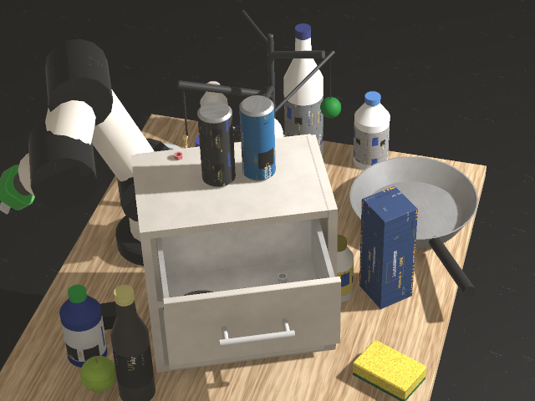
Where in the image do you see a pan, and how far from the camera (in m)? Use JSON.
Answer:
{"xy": [434, 200], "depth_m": 2.460}

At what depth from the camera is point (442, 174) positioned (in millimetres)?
2483

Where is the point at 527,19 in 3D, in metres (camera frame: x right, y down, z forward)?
(0.852, -0.592, 4.206)

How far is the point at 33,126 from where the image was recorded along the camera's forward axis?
3.833m

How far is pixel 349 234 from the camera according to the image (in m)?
2.399

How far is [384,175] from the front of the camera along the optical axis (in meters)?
2.494

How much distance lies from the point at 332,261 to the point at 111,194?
2.049 ft

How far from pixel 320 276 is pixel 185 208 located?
0.787 feet

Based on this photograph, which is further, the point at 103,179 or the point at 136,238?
the point at 103,179

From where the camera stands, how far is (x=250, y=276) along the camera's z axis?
207.8 cm

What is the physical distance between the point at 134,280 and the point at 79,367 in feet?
0.727

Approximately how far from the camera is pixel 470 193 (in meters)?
2.428

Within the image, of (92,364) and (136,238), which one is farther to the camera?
(136,238)

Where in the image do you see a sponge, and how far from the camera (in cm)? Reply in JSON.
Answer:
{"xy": [389, 370], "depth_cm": 210.1}

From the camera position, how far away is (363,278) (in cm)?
226.9

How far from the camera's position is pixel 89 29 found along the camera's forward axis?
422.7cm

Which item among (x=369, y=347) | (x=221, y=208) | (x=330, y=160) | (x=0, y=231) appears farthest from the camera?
(x=0, y=231)

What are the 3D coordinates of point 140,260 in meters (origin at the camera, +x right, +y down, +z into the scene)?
(-0.232, 0.109, 2.335)

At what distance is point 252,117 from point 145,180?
21.5 centimetres
